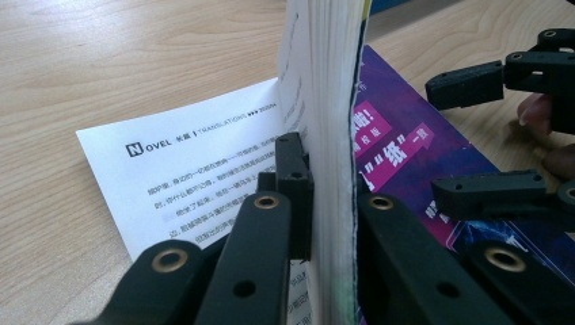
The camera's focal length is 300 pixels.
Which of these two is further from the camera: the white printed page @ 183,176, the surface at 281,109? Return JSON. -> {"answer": "surface at 281,109"}
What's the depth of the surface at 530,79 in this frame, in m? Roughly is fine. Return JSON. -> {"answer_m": 0.16}
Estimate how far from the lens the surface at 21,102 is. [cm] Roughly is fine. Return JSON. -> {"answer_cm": 14}
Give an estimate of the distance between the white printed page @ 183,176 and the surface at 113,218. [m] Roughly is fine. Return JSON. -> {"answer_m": 0.03}
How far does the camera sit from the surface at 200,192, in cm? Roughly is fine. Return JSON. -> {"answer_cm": 13}
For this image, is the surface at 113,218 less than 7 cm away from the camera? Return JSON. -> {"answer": false}
